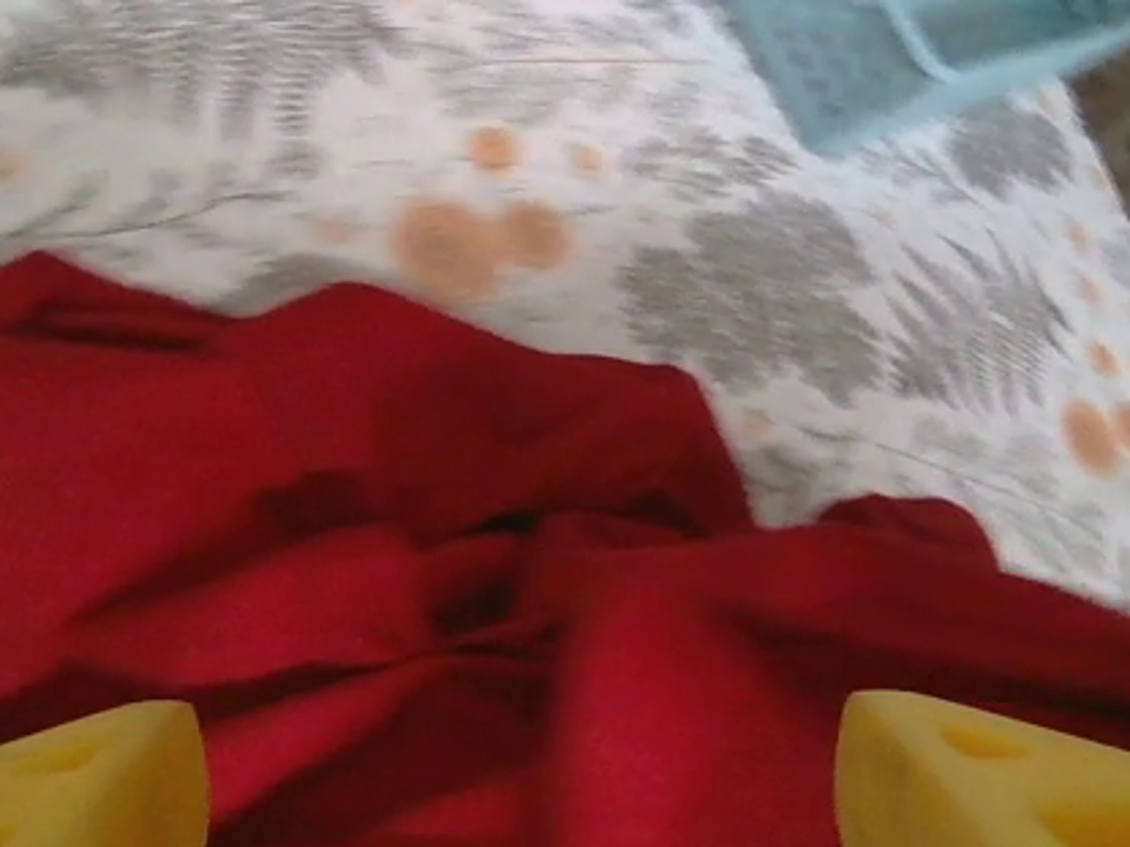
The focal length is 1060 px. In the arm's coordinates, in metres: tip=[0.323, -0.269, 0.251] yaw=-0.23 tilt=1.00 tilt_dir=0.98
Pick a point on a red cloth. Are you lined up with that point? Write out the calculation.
Red cloth: at (507, 674)
Where the gripper would land if lowered straight down: (100, 834)
Gap right in the picture: about 0.091 m
Gap up in the picture: about 0.039 m
Picture right, in the arm's axes = (cos(yaw), sin(yaw)) = (cos(-0.23), sin(-0.23)) = (0.974, -0.228)
Picture up, in the arm's axes = (-sin(yaw), cos(yaw)) = (0.228, 0.974)
Move = gap right * picture right + gap up * picture up = 0.091 * (0.974, -0.228) + 0.039 * (0.228, 0.974) = (0.098, 0.017) m
New position = tip + move = (0.323, -0.269) + (0.098, 0.017) = (0.421, -0.252) m
Distance to move = sqrt(0.098^2 + 0.017^2) = 0.099 m
Lined up (within 0.02 m)? 0.099 >= 0.02, so no
